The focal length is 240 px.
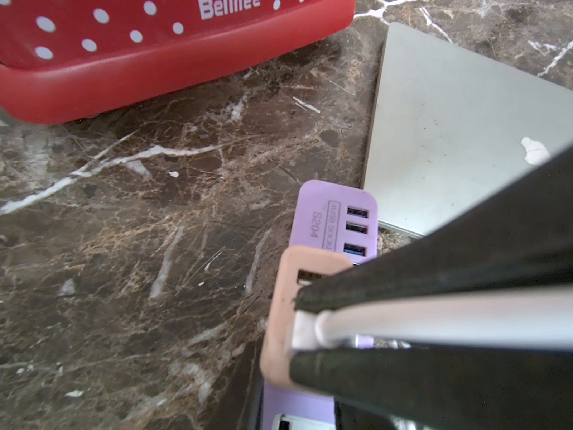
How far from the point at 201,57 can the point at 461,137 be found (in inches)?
8.39

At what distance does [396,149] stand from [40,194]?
0.795ft

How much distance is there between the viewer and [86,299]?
139mm

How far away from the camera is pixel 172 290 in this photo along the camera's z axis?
0.145 meters

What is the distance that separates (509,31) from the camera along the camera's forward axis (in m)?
0.293

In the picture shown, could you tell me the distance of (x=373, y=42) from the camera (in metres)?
0.249

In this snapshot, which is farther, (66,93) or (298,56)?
(298,56)

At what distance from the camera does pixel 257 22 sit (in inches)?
6.80

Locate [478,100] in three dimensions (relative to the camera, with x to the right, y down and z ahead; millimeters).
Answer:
(182, -101, 218)

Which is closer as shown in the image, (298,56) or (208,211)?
(208,211)

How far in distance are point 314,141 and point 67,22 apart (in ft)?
0.502

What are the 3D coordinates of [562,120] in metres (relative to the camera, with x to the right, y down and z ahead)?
(0.275, -0.088, 0.226)

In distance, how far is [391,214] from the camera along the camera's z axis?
167 mm

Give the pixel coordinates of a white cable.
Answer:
(441, 316)

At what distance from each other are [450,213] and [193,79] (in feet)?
0.680

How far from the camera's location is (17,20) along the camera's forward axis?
0.116m

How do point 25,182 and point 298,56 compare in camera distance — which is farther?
point 298,56

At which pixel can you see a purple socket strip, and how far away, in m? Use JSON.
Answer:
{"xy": [332, 216], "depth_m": 0.136}

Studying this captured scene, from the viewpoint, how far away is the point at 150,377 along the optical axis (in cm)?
13.0

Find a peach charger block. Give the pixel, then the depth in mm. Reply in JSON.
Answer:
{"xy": [280, 297], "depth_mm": 74}
